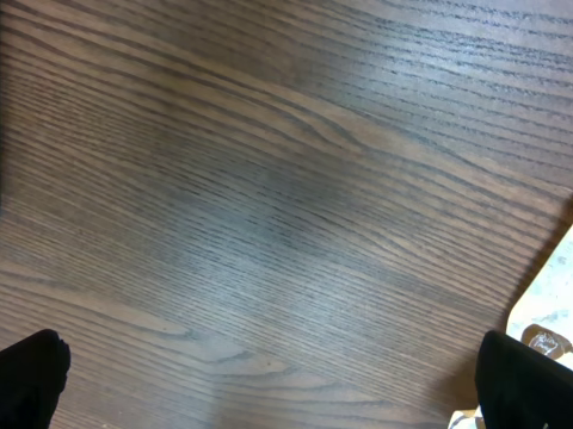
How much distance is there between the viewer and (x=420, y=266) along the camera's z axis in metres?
0.208

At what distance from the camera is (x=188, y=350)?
0.801 feet

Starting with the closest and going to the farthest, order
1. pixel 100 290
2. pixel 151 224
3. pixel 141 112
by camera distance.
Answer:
pixel 141 112 < pixel 151 224 < pixel 100 290

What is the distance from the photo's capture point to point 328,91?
18.0 cm

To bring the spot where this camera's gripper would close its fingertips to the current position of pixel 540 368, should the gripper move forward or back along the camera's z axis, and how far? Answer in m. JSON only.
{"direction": "back", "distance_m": 0.021}

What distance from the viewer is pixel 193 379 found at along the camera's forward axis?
252mm

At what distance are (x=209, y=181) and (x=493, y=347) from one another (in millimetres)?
151

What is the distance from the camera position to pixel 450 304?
21.4 cm

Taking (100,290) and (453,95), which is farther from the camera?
(100,290)

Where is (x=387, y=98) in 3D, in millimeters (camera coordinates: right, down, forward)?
(46, -53, 179)

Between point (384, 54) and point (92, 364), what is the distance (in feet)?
0.861

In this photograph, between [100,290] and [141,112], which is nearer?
[141,112]

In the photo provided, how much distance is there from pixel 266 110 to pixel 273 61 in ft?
0.073

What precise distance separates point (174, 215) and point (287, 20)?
11.3 cm

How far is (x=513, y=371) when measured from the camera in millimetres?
78

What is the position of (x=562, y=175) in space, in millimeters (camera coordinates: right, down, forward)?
(127, -18, 184)

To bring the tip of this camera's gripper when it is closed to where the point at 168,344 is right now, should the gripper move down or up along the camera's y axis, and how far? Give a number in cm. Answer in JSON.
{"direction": "down", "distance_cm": 5.0}

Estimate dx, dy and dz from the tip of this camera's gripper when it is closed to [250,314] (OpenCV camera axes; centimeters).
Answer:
(-1.6, 2.5, 13.4)

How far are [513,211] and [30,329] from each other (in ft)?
0.991

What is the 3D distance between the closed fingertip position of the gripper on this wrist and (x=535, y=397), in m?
0.056

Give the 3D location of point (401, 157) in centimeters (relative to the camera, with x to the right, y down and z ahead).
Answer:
(5.5, -2.7, 18.8)

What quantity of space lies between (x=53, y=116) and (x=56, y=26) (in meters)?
0.044

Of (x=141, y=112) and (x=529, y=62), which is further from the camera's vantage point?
(x=141, y=112)

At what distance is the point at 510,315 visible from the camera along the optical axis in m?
0.210

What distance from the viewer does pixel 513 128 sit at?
0.179 meters

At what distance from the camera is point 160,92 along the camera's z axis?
0.613ft

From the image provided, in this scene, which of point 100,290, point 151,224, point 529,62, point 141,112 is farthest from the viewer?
point 100,290
